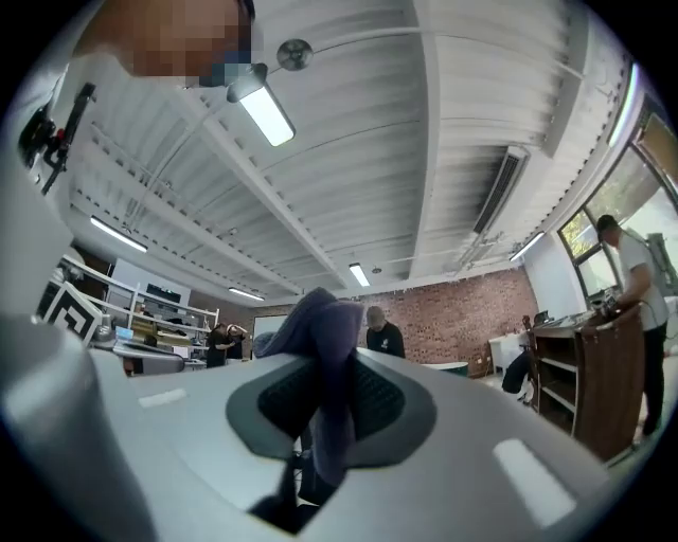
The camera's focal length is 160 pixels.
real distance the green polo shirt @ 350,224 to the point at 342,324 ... not found
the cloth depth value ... 88mm
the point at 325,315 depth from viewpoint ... 91mm
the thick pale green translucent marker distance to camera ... can't see any thick pale green translucent marker
